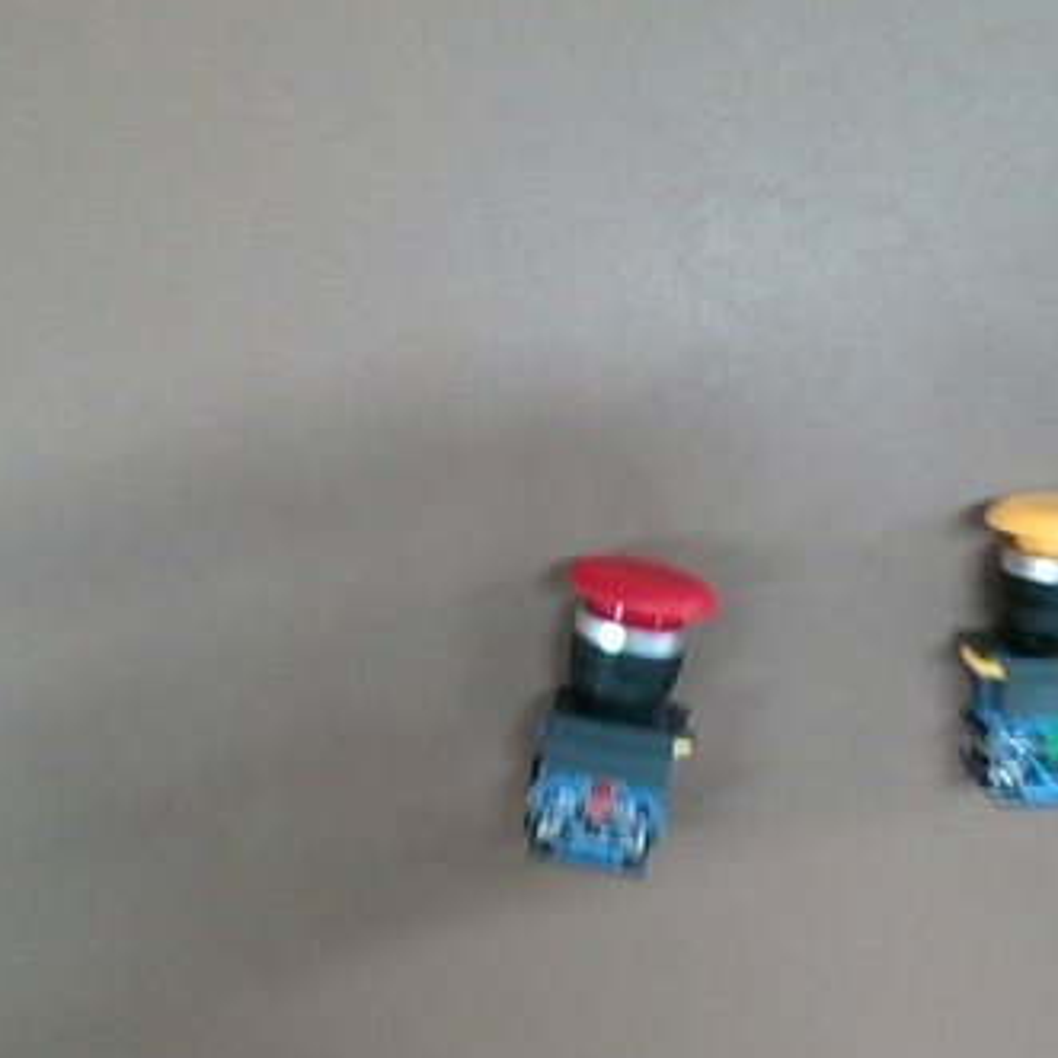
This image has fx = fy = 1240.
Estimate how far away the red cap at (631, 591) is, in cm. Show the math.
Real size ~ 3.7 cm
Edges: (567, 573), (708, 613)
Apparent size = sqrt((708 - 567)**2 + (613 - 573)**2) = 147 px
Distance = focal length * real size / apparent size = 1240 * 3.7 / 147 = 31.2 cm
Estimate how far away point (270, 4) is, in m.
0.29
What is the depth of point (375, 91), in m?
0.30
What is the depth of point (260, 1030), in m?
0.36
